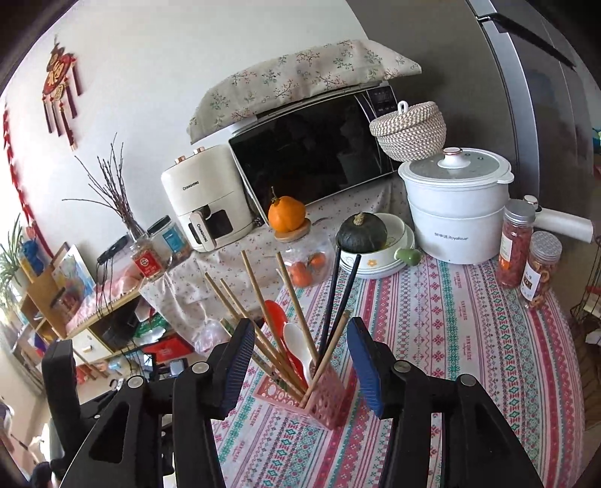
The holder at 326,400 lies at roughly 24.2 cm from the camera.
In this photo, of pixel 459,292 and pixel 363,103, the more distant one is pixel 363,103.
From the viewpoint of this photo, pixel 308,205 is 61.9 cm away.
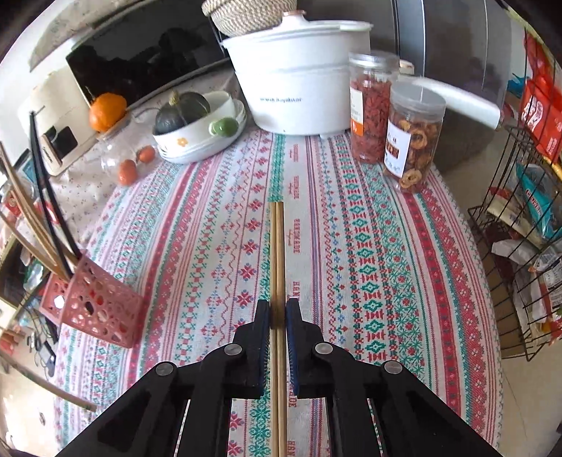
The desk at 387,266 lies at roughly 19.1 cm from the camera.
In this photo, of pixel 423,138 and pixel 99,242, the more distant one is pixel 99,242.
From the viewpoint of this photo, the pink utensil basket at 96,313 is 14.8 cm away.
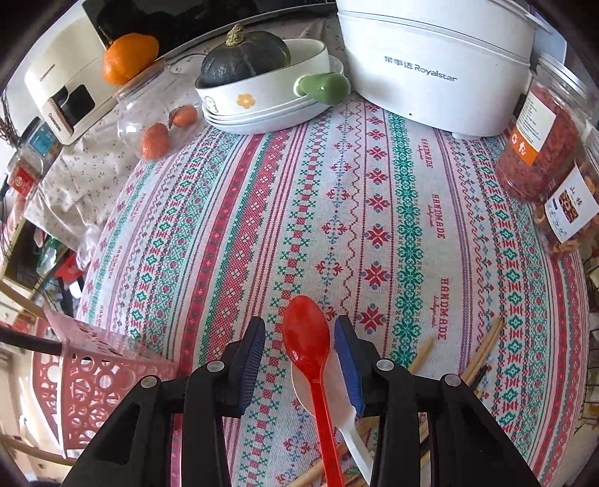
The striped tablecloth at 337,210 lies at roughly 16.7 cm from the camera.
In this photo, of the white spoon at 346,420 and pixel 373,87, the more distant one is pixel 373,87.
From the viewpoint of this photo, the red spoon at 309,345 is 11.8 cm away.
